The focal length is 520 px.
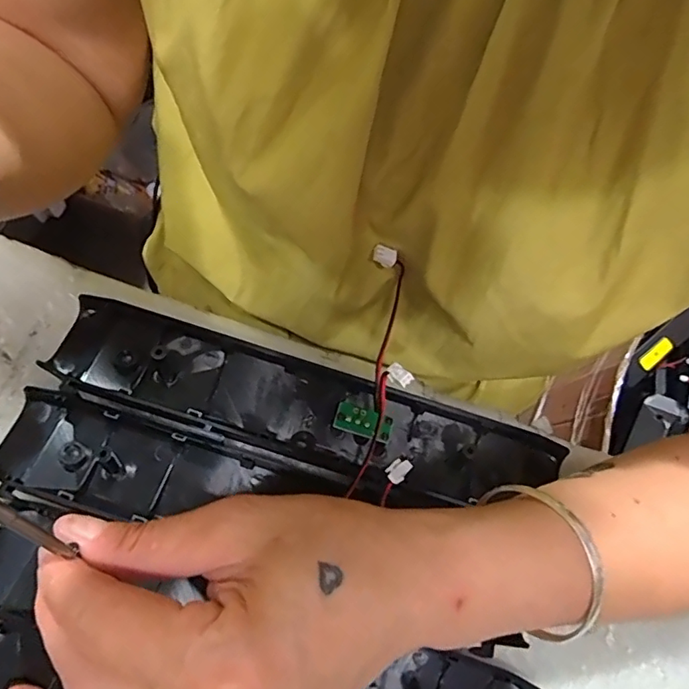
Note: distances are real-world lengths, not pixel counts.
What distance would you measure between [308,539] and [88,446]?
0.569 ft

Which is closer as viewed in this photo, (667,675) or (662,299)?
(662,299)

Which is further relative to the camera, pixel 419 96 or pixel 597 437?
pixel 597 437

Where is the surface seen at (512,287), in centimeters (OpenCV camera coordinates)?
(6.4, -2.2, 20.3)

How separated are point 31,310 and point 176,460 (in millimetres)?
119

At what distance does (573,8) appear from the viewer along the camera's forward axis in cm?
13.3

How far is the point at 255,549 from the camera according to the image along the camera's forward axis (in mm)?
144

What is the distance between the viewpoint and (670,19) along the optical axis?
133 millimetres

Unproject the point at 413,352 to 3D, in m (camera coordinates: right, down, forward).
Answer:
(0.039, 0.005, 0.297)

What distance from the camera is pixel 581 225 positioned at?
179 millimetres

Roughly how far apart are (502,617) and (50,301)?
10.86 inches

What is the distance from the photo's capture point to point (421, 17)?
14.8cm

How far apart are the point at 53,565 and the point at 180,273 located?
289mm

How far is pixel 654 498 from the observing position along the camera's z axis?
19.9 centimetres

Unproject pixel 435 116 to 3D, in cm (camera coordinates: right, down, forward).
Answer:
(2.8, -7.0, 16.5)

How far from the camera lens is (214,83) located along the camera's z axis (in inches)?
6.72

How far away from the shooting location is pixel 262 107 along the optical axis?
171mm

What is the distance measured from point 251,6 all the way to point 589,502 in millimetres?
208

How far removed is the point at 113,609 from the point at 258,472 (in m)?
0.14

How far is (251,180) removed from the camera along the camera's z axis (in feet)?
0.63

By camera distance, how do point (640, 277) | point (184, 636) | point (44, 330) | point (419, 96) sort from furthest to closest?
1. point (44, 330)
2. point (640, 277)
3. point (419, 96)
4. point (184, 636)

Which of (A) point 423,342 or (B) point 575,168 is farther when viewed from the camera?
(A) point 423,342

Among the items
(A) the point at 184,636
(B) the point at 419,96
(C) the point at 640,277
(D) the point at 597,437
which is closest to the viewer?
(A) the point at 184,636
